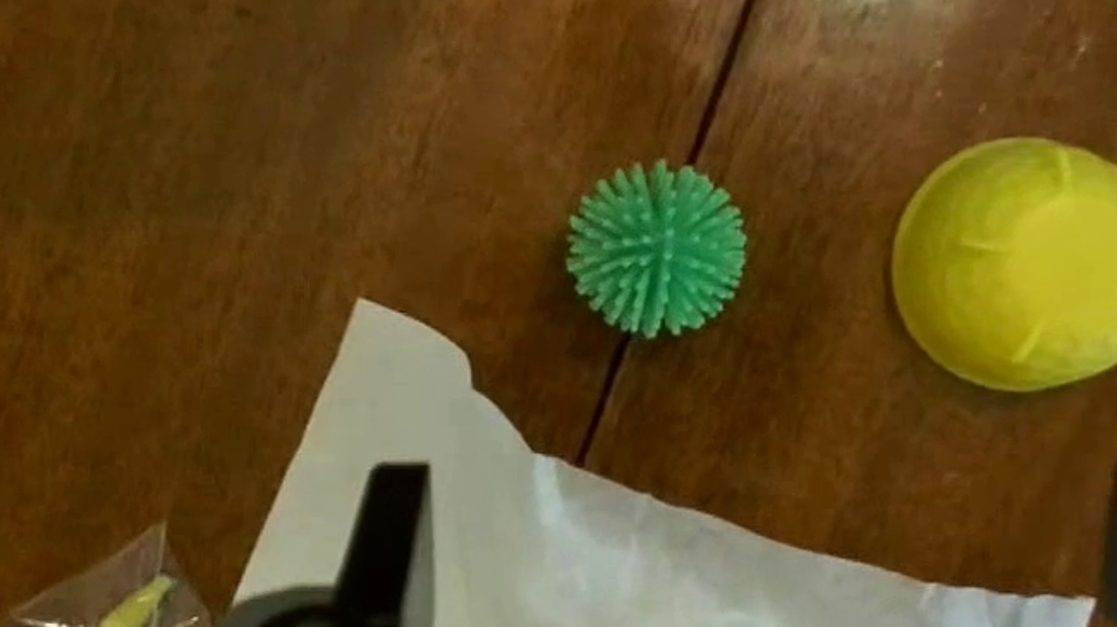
**What does the green spiky ball at (657, 251) measure across?**
The green spiky ball at (657, 251): about 3.8 cm.

**what depth is the yellow cup at (1033, 265) at**
That's 25.7 cm.

**The green spiky ball at (657, 251) is how far from the crumpled white paper at (705, 622)?**
Estimated: 8.0 cm.

